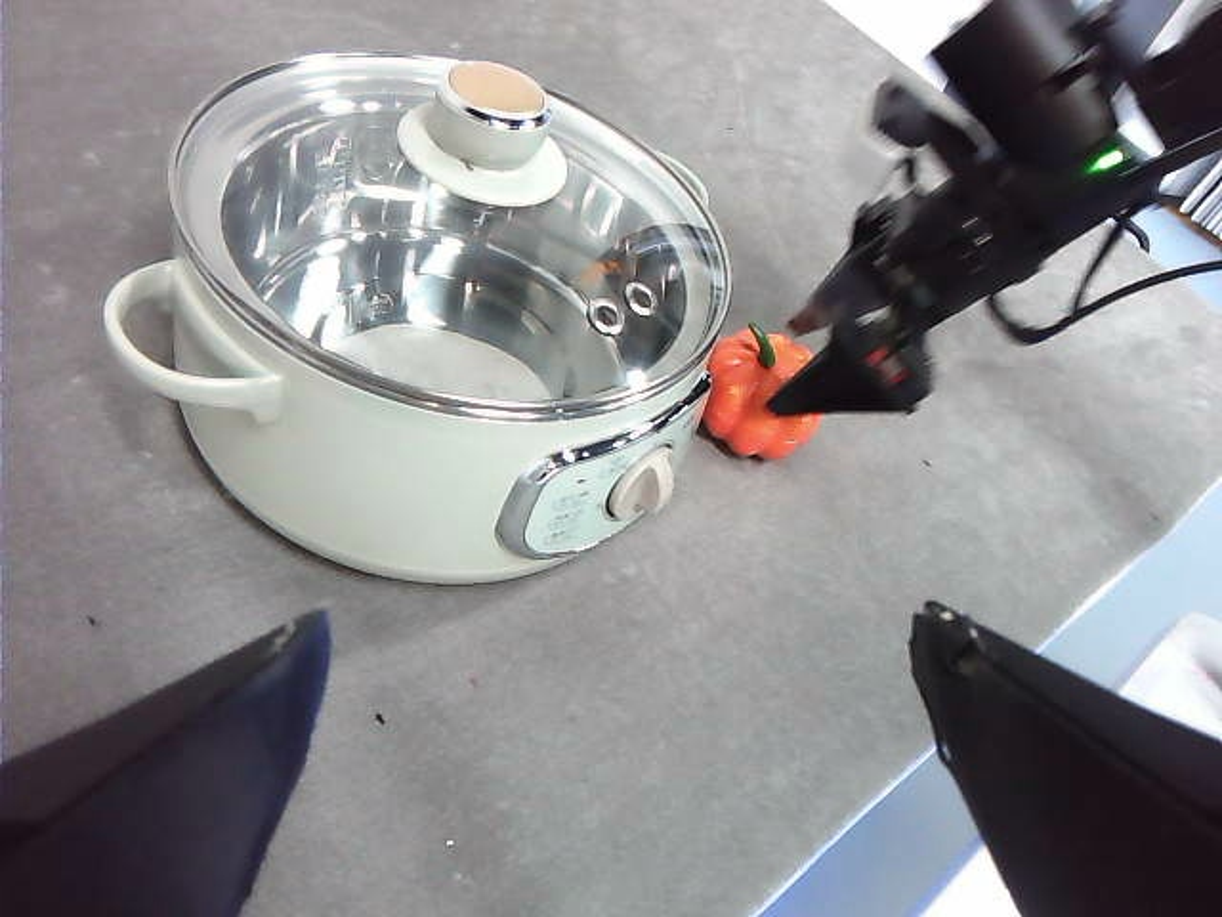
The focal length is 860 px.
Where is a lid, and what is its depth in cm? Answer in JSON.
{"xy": [447, 285], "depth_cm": 49.4}
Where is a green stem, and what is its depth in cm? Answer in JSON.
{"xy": [760, 339], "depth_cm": 50.3}
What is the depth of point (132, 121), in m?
0.570
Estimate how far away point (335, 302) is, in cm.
46.1
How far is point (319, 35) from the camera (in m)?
0.708
